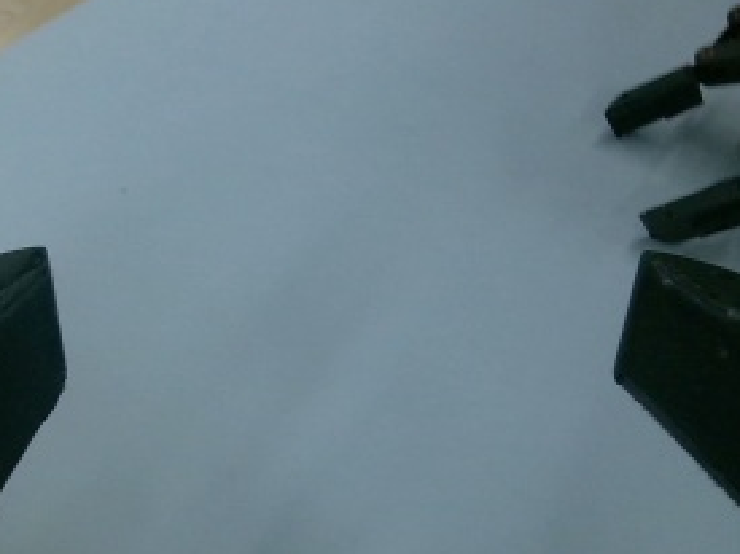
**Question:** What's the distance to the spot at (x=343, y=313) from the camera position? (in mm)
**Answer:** About 250 millimetres.

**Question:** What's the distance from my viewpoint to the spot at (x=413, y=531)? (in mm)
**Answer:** About 210 millimetres.

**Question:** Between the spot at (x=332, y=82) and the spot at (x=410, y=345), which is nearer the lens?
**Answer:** The spot at (x=410, y=345).

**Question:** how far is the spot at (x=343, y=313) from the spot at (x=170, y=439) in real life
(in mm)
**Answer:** About 87 millimetres.

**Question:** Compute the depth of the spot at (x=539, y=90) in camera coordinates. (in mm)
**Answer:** About 329 millimetres.

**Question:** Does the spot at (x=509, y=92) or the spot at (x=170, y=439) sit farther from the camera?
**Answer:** The spot at (x=509, y=92).

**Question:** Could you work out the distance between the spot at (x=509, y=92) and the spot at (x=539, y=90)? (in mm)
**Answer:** About 16 millimetres.

